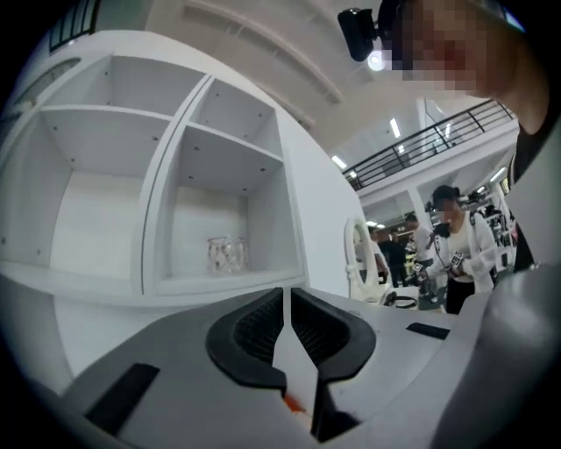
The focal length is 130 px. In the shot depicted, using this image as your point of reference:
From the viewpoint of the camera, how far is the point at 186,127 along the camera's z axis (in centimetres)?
19.6

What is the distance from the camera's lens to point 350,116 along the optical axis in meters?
3.240

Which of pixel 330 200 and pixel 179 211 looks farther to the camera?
pixel 330 200

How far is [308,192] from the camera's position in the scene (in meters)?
0.884

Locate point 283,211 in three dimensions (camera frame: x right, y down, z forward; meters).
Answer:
(-0.002, -0.034, 0.339)

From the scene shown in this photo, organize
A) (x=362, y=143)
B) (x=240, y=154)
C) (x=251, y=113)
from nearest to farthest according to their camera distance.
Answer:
1. (x=240, y=154)
2. (x=251, y=113)
3. (x=362, y=143)

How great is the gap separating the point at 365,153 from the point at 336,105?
190.6 centimetres

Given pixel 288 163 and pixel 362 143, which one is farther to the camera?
pixel 362 143

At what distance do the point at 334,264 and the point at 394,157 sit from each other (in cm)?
383.3

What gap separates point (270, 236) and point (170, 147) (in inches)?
12.04

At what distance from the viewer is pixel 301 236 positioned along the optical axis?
31.8 centimetres

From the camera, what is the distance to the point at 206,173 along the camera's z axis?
1.132ft

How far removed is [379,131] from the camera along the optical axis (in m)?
3.008

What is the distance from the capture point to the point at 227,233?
44.1cm

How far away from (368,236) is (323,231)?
905 mm

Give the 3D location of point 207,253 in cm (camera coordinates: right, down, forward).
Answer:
(-24.4, 8.9, 38.3)

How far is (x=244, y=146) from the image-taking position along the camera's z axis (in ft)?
0.925
